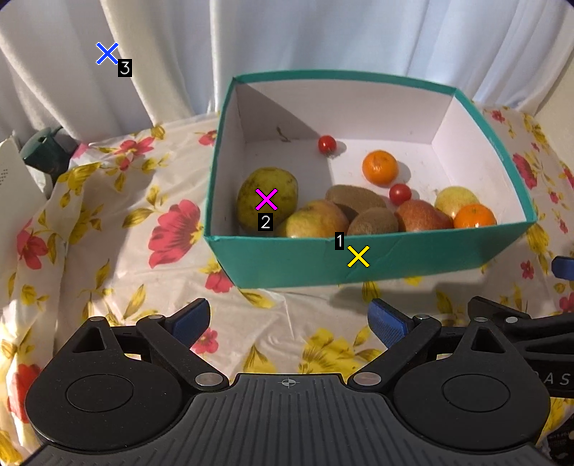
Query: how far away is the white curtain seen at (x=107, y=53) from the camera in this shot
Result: 256 millimeters
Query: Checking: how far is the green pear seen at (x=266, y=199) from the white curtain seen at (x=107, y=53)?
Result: 339 millimeters
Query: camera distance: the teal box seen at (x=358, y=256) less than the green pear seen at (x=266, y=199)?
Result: yep
